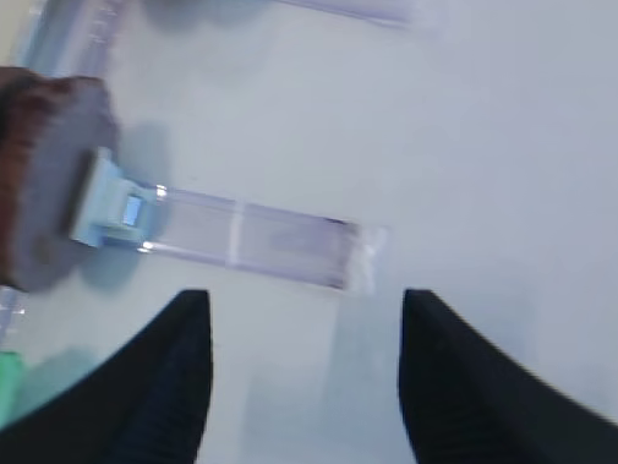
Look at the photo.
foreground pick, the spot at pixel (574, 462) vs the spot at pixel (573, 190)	The spot at pixel (574, 462)
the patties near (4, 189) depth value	20.4 centimeters
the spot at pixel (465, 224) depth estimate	30.6 centimeters
